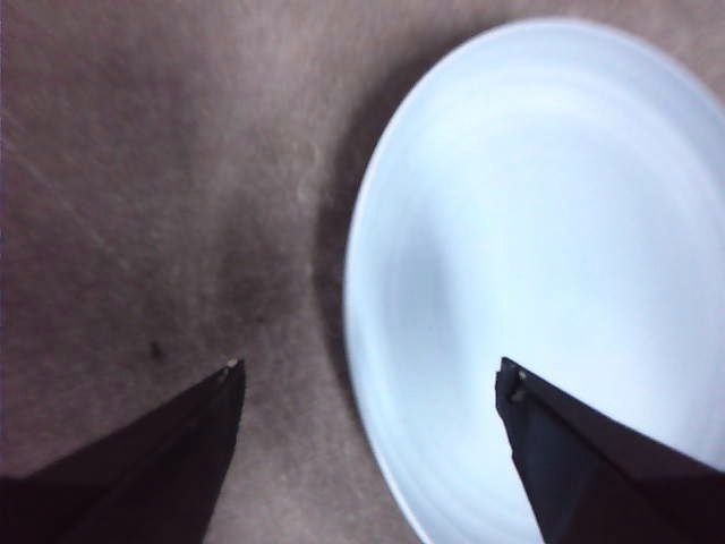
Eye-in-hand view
Can you see if the plate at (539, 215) is left of the fingertips? Return a boolean. -> False
Going by the picture from the wrist, should the gripper shift up or shift down to point at the plate? -> Up
how far forward must the claw go to be level with the plate
(Unit: metres) -> 0.077 m
